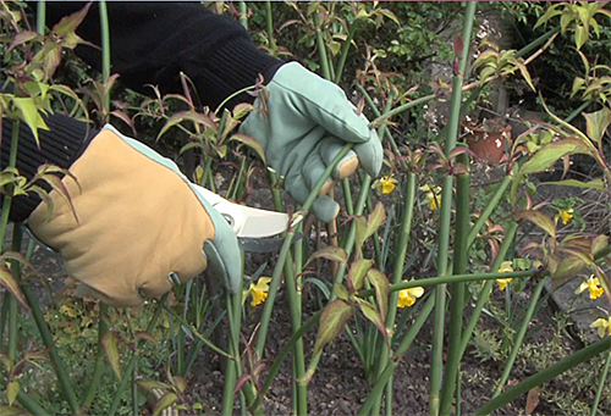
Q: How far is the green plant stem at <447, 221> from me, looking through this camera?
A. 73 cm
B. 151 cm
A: A
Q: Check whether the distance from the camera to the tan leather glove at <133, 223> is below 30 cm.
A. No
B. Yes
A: A
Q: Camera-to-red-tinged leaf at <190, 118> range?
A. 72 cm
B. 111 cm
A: A
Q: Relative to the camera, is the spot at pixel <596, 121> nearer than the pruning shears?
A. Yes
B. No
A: A
